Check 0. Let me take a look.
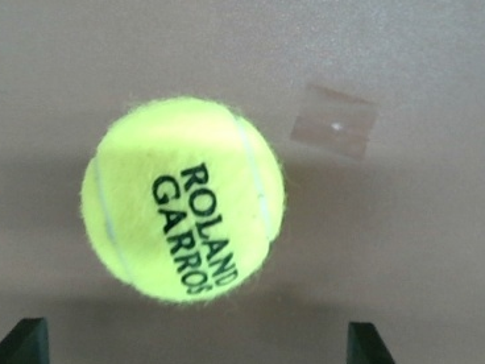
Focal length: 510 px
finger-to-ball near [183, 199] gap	5 cm
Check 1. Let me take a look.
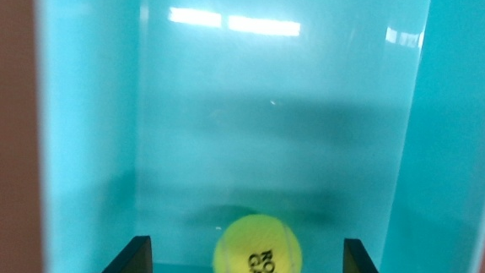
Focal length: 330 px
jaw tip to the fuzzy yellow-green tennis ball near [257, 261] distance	7 cm
